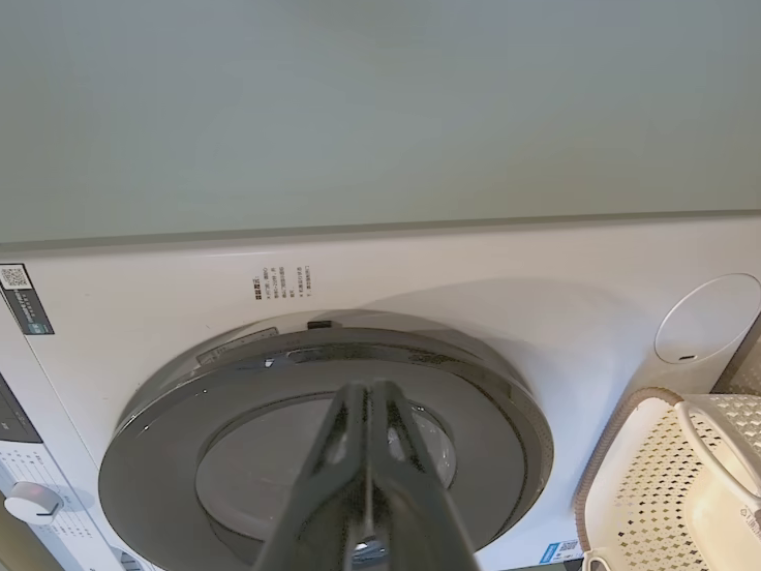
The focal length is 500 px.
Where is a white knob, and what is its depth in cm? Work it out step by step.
Position in the image: (32, 502)
Opposite edges: (9, 491), (56, 515)
Apparent span = sqrt((56 - 9)^2 + (515 - 491)^2) = 53 px
True span: about 5.1 cm
Distance from the camera = focal length * true span / apparent span = 500 * 5.1 / 53 = 48.1 cm
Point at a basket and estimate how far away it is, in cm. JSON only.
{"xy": [686, 507], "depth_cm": 62.8}
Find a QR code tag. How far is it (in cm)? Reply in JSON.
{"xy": [14, 279], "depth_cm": 34.8}
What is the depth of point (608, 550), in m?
0.625
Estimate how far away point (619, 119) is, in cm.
34.5
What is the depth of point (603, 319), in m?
0.461
